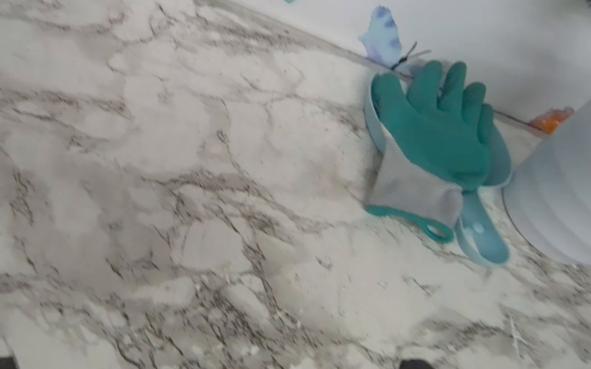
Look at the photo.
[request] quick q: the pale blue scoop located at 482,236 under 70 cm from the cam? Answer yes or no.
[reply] Yes.
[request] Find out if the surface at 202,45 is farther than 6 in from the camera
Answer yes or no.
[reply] Yes.
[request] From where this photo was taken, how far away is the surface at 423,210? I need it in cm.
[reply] ~34.2 cm.
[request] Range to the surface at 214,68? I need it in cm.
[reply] ~35.9 cm.
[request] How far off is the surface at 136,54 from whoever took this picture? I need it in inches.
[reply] ~12.9 in.
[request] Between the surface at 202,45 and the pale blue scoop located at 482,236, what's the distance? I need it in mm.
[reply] ~281 mm.
